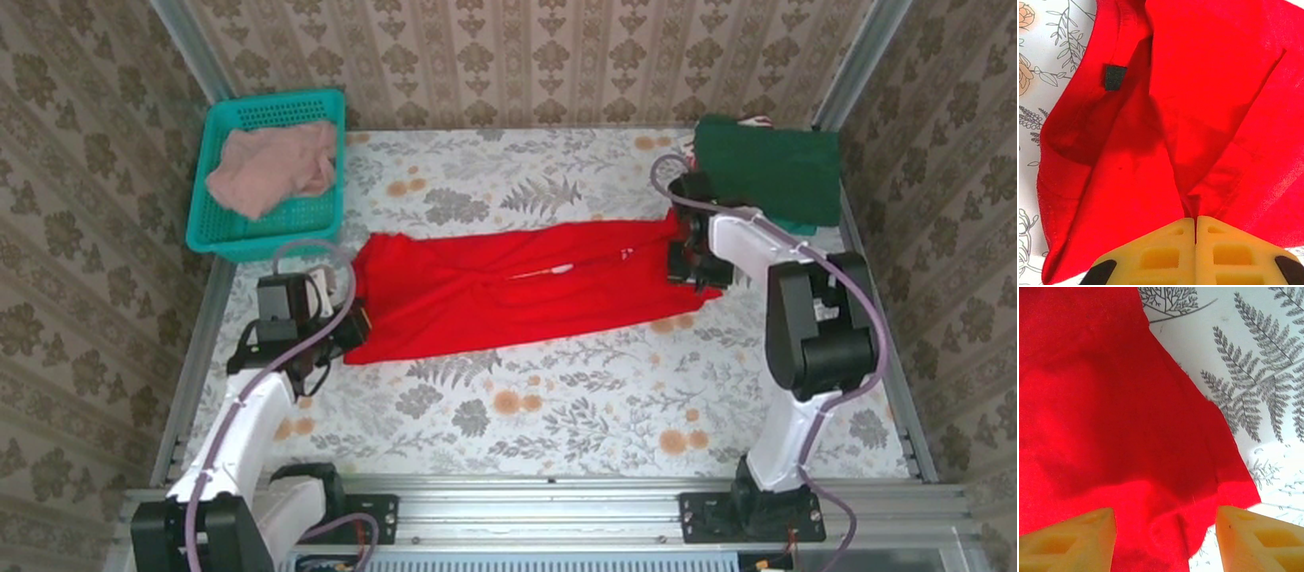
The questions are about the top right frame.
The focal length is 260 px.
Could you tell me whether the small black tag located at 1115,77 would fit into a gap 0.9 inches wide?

yes

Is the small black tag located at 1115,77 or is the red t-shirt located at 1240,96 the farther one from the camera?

the red t-shirt

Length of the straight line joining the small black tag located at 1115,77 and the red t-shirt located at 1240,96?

approx. 0.102 metres

